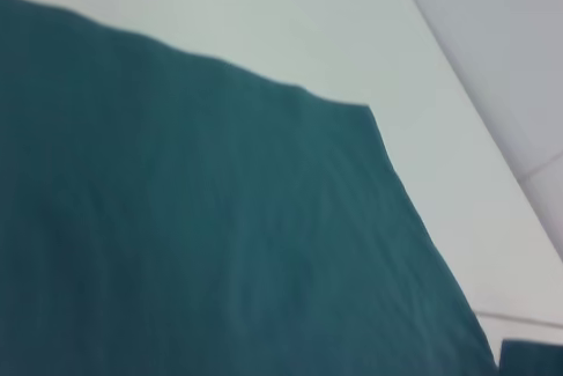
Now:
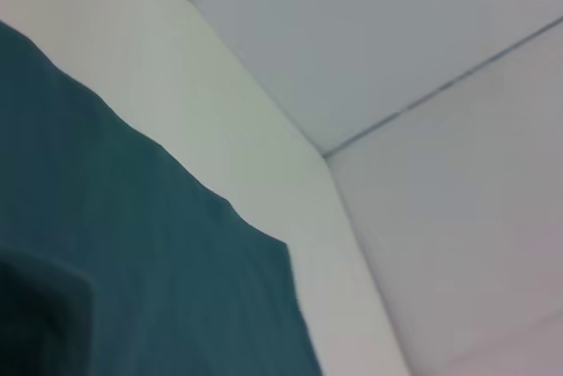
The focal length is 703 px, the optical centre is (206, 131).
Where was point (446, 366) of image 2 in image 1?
[553, 163]
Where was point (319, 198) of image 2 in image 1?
[397, 26]
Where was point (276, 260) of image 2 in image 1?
[361, 126]
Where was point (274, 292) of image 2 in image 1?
[363, 158]
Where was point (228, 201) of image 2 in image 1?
[301, 86]
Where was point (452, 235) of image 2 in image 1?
[544, 31]
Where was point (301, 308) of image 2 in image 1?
[393, 161]
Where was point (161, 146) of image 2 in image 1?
[221, 57]
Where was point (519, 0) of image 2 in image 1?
out of view
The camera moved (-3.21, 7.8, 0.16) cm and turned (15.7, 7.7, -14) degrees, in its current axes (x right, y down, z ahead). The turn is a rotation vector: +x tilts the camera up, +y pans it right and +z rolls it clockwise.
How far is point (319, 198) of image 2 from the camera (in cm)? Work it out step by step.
Match in image 1: (397, 26)
Lens distortion: small
Corrected for the turn = (397, 26) rotated by (-15.7, -7.7, 14) degrees = (295, 255)
Parallax in y = 255 - 198 = 57 px
Pixels from centre = 255 - 131 = 124 px
Depth = (focal length * move down - pixels from centre * move ahead) / parallax = (703 * 7.8 - 124 * 0.16) / 57 = (5483.4 - 19.84) / 57 = 5463.56 / 57 = 95.9 cm
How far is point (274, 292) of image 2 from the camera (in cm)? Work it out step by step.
Match in image 1: (363, 158)
Lens distortion: small
Corrected for the turn = (363, 158) rotated by (-15.7, -7.7, 14) degrees = (237, 382)
Parallax in y = 382 - 292 = 90 px
Pixels from centre = 382 - 131 = 251 px
Depth = (focal length * move down - pixels from centre * move ahead) / parallax = (703 * 7.8 - 251 * 0.16) / 90 = (5483.4 - 40.16) / 90 = 5443.24 / 90 = 60.5 cm
